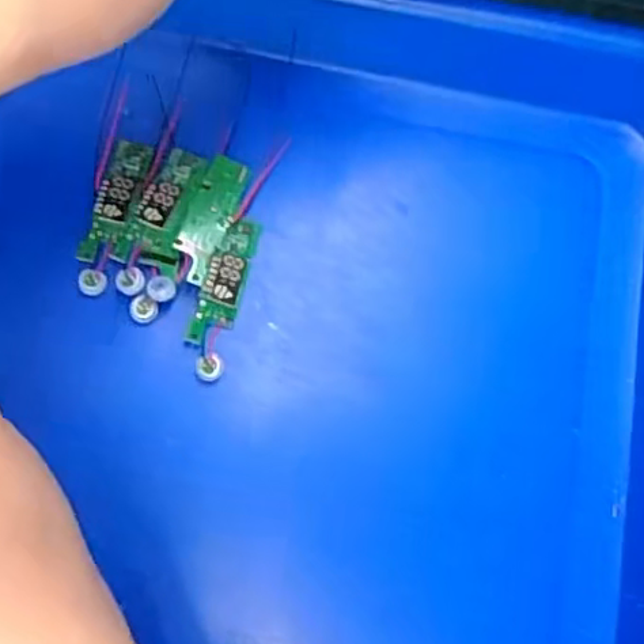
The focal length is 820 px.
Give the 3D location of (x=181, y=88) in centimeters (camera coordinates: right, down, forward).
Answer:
(-4.5, -7.5, 25.9)

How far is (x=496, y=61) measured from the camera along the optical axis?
0.880ft

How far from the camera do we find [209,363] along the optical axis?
236 mm

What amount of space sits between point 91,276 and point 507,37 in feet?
0.49

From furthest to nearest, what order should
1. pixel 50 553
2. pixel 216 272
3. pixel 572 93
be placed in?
pixel 572 93
pixel 216 272
pixel 50 553

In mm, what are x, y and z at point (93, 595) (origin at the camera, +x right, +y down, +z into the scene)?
(-42, 50, 149)

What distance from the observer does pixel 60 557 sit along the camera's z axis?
14.6 centimetres

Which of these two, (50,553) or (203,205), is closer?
(50,553)

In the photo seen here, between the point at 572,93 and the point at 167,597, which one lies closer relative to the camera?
the point at 167,597

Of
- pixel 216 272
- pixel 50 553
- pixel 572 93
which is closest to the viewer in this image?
pixel 50 553

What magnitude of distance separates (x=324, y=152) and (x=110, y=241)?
0.07 metres

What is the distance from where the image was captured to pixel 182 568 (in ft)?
0.82

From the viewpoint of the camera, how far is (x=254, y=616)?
0.809 feet

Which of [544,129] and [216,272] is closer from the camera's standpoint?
[216,272]

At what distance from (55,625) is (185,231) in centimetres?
13.1

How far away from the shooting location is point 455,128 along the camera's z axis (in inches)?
10.86

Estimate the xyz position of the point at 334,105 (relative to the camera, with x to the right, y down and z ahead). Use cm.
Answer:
(0.4, -7.1, 26.8)

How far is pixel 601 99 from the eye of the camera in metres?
0.27

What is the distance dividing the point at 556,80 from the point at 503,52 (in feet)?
0.07

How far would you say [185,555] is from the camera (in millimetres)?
251

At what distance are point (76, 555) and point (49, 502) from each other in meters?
0.01

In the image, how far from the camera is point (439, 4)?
0.26m
